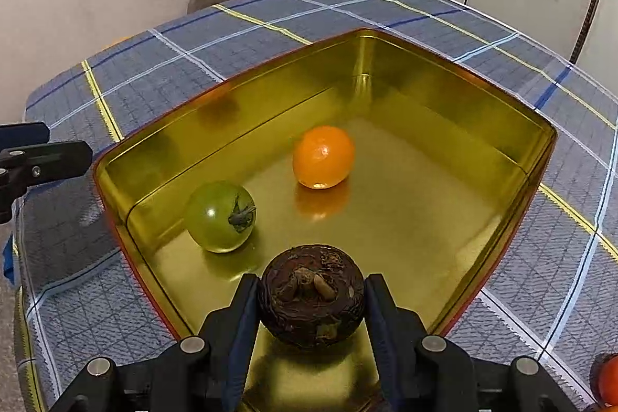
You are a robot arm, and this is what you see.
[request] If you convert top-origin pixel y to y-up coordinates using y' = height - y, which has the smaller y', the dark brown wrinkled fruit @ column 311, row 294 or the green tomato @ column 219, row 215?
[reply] the dark brown wrinkled fruit
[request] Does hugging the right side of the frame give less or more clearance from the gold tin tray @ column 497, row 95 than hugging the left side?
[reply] less
